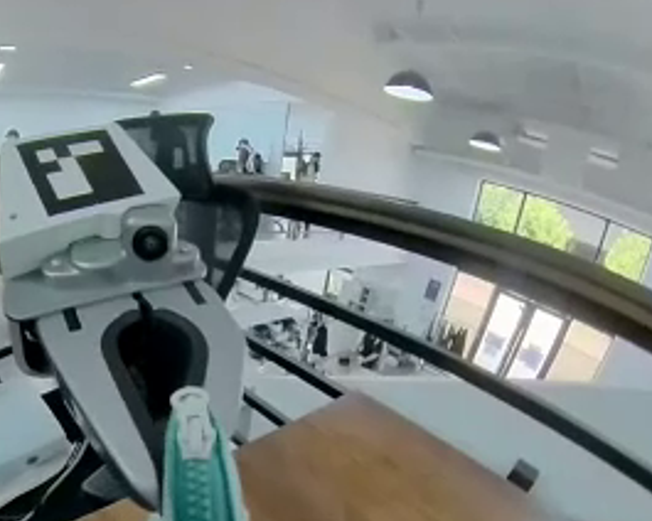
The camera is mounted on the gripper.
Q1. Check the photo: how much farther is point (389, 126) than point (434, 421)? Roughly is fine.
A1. Looks like 462 centimetres.

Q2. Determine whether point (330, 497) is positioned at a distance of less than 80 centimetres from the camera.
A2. Yes.

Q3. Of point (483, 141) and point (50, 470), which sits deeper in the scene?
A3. Point (483, 141) is farther.

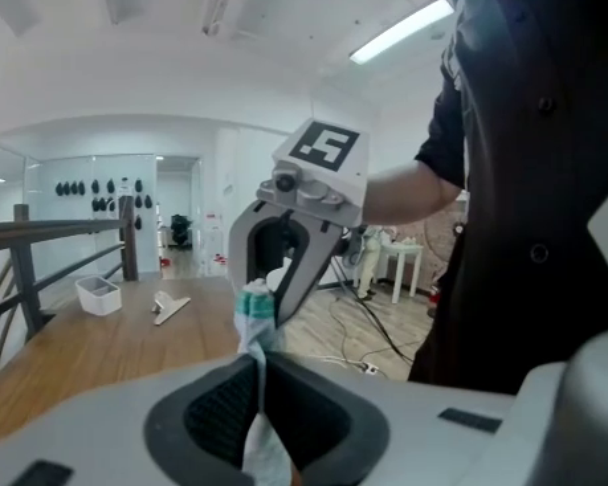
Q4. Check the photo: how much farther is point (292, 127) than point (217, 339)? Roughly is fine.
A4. Looks like 205 centimetres.

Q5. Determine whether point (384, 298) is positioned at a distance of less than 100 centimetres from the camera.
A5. No.

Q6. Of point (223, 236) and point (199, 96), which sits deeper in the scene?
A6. Point (223, 236) is farther.

